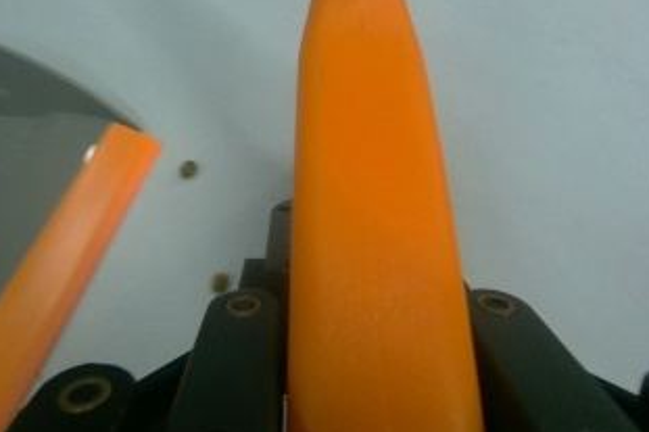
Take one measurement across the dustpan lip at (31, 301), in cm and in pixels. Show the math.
Real size ≈ 2.0 cm
Endpoints: (7, 286), (65, 323)
Apparent size = √((65 − 7)² + (323 − 286)²) = 69 px
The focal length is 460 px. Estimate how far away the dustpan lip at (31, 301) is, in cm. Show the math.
Distance from the camera = focal length × real size ÷ apparent size = 460 × 2.0 ÷ 69 = 13.3 cm
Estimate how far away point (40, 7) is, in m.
0.174
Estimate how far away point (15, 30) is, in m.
0.168
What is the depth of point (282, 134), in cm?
15.2
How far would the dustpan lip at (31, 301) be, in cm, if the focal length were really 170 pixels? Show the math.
Distance from the camera = focal length × real size ÷ apparent size = 170 × 2.0 ÷ 69 = 4.9 cm
